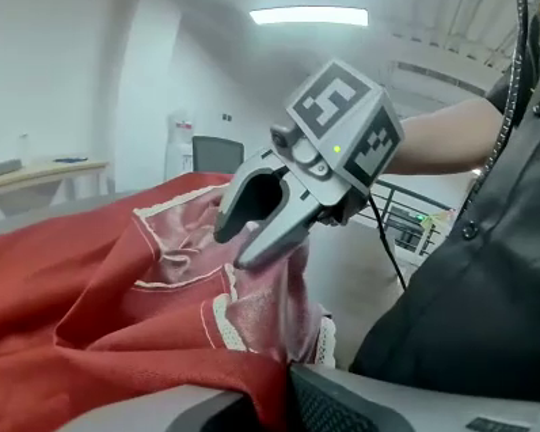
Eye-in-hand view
Question: Is the point at <349, 154> farther from the camera than the point at <196, 94>?
Answer: No

Question: Figure out whether the point at <285, 249> or the point at <178, 80> is nearer the camera.
Answer: Between the point at <178, 80> and the point at <285, 249>, the lens is nearest to the point at <285, 249>.

Question: distance camera the point at <364, 98>
Give it in centimeters. Round it.
Answer: The estimated depth of the point at <364, 98> from the camera is 13 centimetres.

